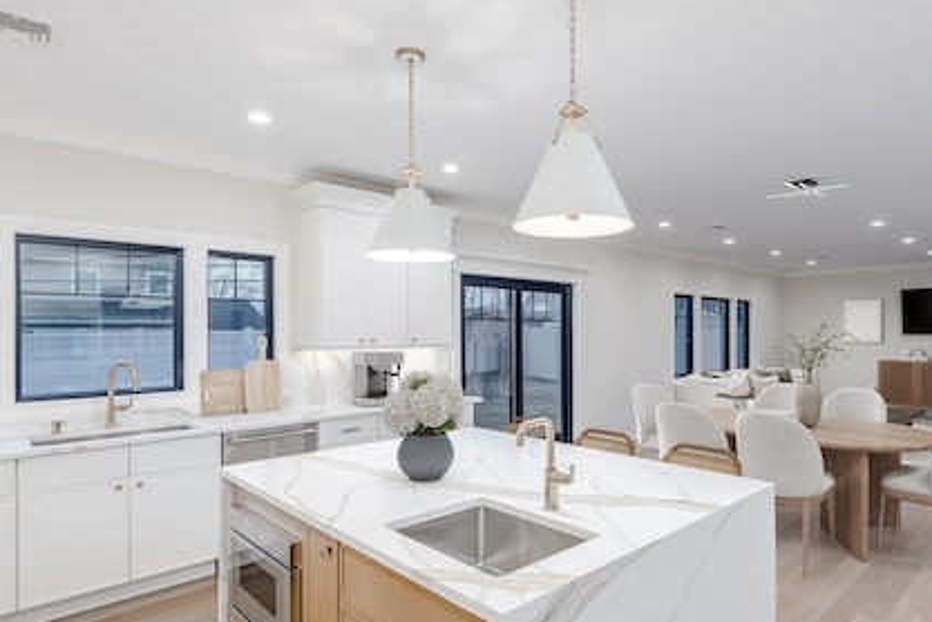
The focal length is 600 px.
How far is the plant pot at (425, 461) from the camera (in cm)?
212.1
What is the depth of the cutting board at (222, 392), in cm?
382.2
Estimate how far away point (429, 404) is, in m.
2.094
